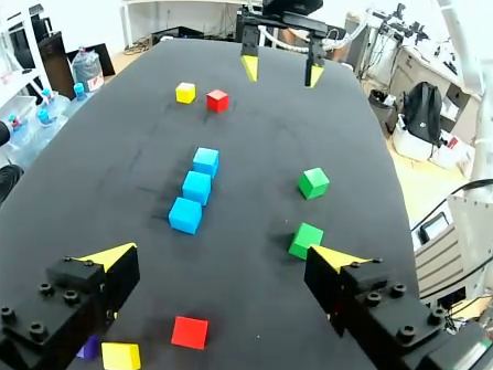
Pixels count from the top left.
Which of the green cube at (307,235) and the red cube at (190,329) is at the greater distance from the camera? green cube
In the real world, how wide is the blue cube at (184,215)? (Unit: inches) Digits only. 1.4
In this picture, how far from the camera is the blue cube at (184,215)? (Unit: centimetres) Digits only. 25.9
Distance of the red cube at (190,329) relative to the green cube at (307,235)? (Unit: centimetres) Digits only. 16.2
